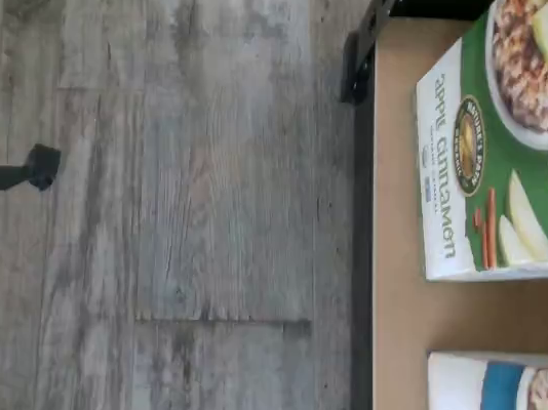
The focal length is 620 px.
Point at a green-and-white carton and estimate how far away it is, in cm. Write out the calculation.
Pixel: (484, 101)
Edge pixels: (484, 14), (484, 279)
Size in pixels = 279 - 14 = 265 px
Physical size: about 12.8 cm
Distance from the camera = focal length * physical size / size in pixels = 620 * 12.8 / 265 = 29.9 cm
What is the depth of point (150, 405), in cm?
44.8
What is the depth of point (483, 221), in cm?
29.6
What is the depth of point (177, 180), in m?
0.475
